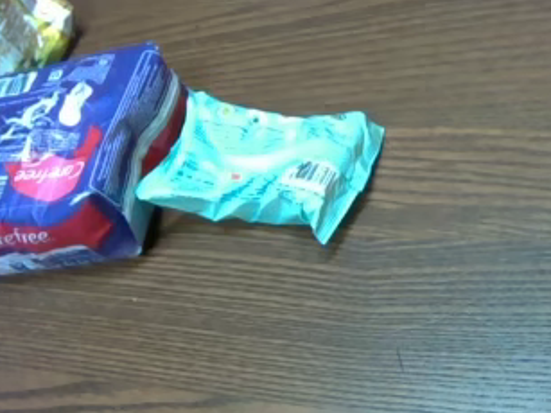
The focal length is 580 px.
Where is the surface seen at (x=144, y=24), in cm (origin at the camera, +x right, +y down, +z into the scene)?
(-9.9, -14.0, 48.1)

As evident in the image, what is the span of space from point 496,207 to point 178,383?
0.595 ft

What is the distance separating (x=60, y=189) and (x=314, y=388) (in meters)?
0.162

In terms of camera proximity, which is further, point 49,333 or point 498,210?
point 49,333

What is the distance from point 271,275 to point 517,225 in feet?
0.421

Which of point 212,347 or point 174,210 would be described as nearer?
point 212,347

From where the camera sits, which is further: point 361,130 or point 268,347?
point 361,130

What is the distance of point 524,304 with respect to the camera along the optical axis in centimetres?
25.1

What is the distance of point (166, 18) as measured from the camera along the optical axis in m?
0.476

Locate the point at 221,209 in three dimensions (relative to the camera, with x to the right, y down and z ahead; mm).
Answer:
(-27, 2, 317)

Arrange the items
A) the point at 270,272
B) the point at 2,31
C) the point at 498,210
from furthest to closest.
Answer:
the point at 2,31 → the point at 270,272 → the point at 498,210

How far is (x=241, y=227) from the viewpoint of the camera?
0.333 m

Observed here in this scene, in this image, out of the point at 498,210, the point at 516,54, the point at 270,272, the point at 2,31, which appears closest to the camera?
the point at 498,210

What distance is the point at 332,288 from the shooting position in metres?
0.291

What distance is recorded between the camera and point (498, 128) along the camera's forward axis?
311 millimetres

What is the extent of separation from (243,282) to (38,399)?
0.121 m

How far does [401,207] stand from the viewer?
0.997ft

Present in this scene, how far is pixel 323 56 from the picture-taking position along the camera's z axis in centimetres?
39.1

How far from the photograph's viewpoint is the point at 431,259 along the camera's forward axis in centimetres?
28.1

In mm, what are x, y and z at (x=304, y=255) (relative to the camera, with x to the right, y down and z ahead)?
(16, 26, 308)

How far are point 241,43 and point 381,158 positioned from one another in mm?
157

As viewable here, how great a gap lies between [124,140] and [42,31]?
195 mm

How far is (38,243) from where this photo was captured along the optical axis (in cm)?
33.2
